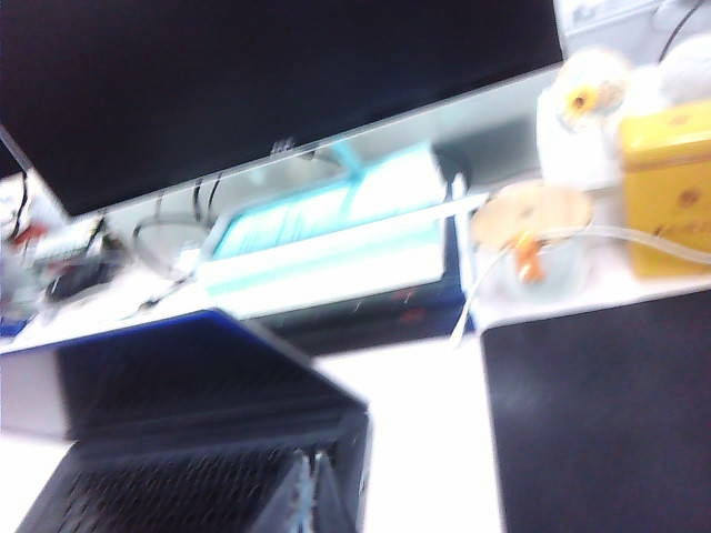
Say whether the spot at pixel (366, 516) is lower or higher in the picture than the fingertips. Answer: Lower.
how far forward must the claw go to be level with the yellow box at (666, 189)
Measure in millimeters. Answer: ~309 mm.
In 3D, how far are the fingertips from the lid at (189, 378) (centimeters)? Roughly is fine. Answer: ~26 cm.
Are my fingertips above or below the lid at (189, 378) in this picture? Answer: Below.
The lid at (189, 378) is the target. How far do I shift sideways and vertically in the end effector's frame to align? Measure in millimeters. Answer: Left 106 mm, then down 152 mm.
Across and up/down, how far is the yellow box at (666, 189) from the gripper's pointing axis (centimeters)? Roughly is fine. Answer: Right 24 cm, then down 7 cm.
